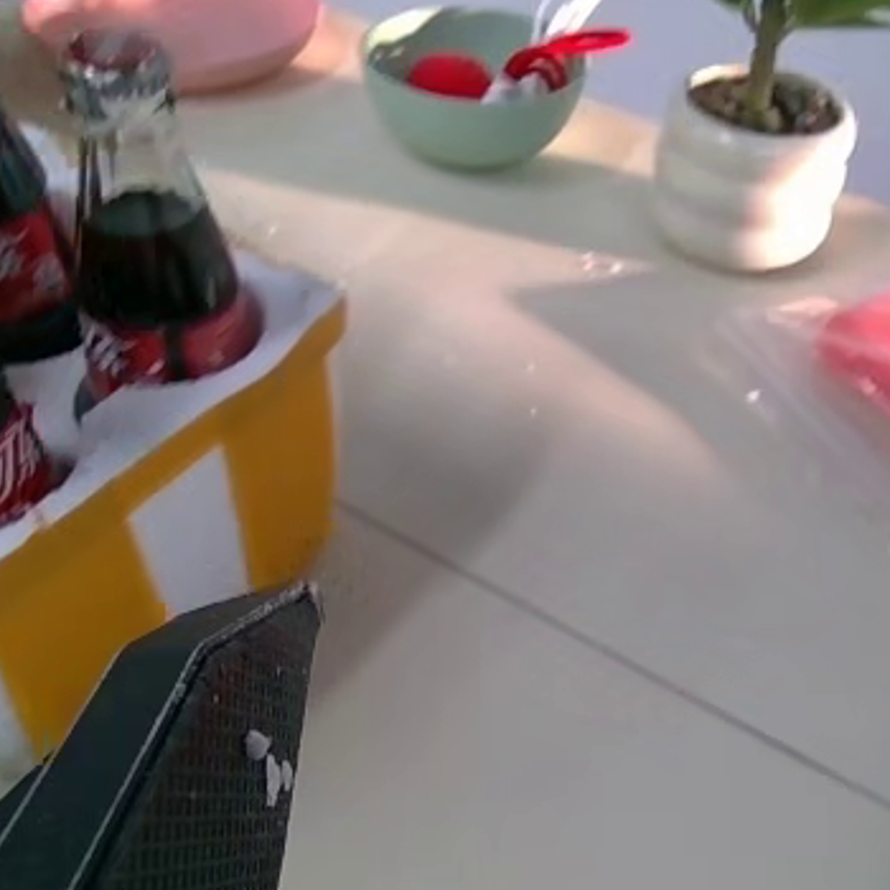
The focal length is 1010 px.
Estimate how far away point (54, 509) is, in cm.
25.7
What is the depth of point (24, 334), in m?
0.338
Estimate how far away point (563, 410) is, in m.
0.460
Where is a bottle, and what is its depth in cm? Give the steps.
Pixel: (166, 308)
Opposite edges: (128, 32), (181, 379)
Span in the image = √((181 − 128)² + (379 − 32)²) = 351 px
Actual span ≈ 9.2 cm
Depth = focal length × actual span ÷ span in the image = 1010 × 9.2 ÷ 351 = 26.5 cm
